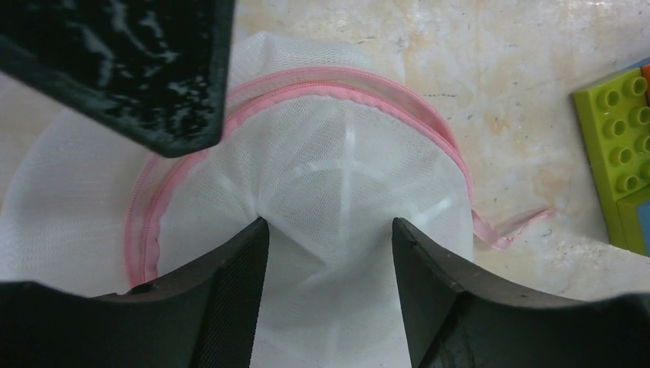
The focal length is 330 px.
What distance is pixel (x=235, y=144) from the camera at?
5.7 inches
From where this photo was taken, how far away is pixel (x=109, y=85)?
1.8 inches
Which one is less deep in the scene, pixel (x=312, y=179) or pixel (x=541, y=169)?
Pixel (x=312, y=179)
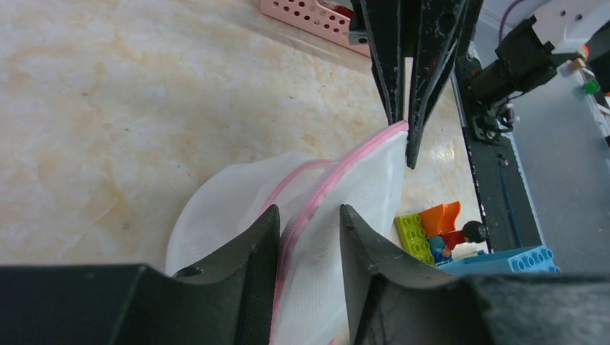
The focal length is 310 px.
What distance is pixel (x=438, y=23) from the camera at?
5.8 inches
From where this photo was taken, how far away is pixel (x=214, y=151)?
12.0 inches
Which one is less deep in the scene, pixel (x=331, y=183) or pixel (x=164, y=21)?
Pixel (x=331, y=183)
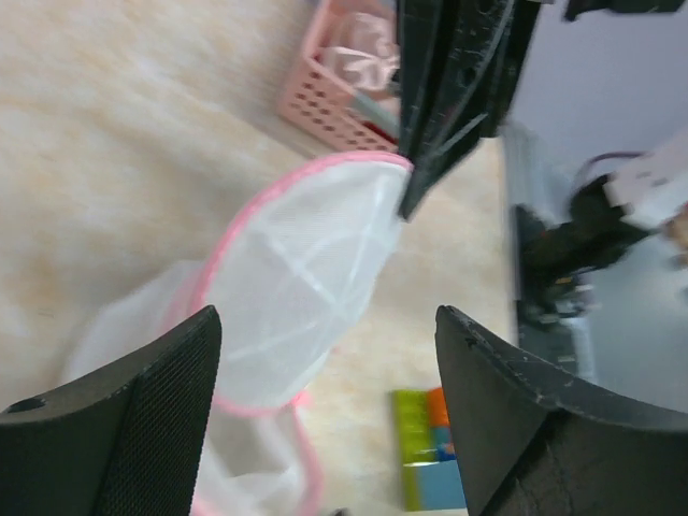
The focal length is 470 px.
What distance is pixel (x=376, y=217) from the camera at?
9.3 inches
From where this photo was taken, how far away is pixel (x=448, y=134)?
9.9 inches
Which one is less deep in the scene, pixel (x=97, y=114) or pixel (x=286, y=278)?
Pixel (x=286, y=278)
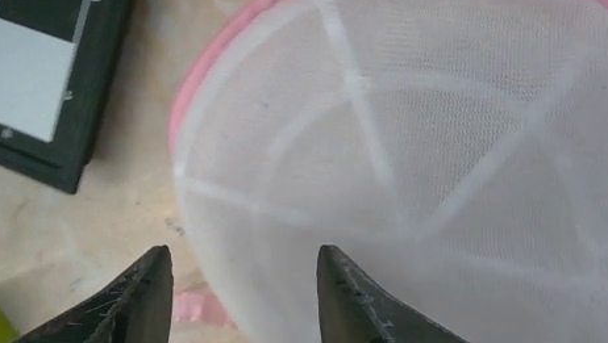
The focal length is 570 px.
What distance is pixel (x=177, y=153) from the camera at?
7.4 inches
From where this photo was taken, how far away is pixel (x=186, y=139)?
7.4 inches
Which one is less deep in the scene, pixel (x=591, y=103) or pixel (x=36, y=197)?
Pixel (x=591, y=103)
